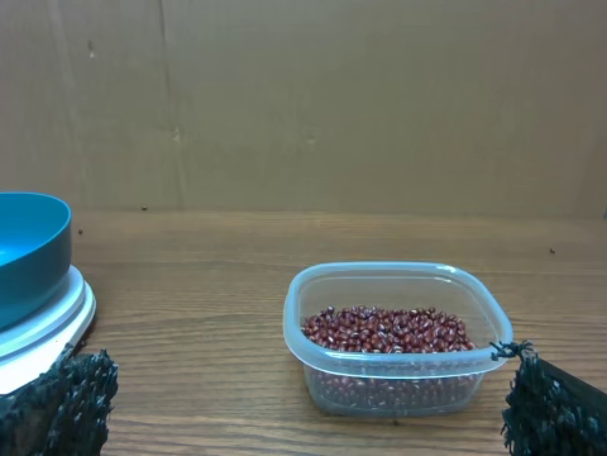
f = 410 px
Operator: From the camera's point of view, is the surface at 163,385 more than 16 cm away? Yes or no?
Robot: Yes
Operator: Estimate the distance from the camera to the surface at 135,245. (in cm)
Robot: 53.0 cm
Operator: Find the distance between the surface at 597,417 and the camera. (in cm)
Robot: 6.7 cm
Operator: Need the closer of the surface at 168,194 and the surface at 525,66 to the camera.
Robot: The surface at 525,66
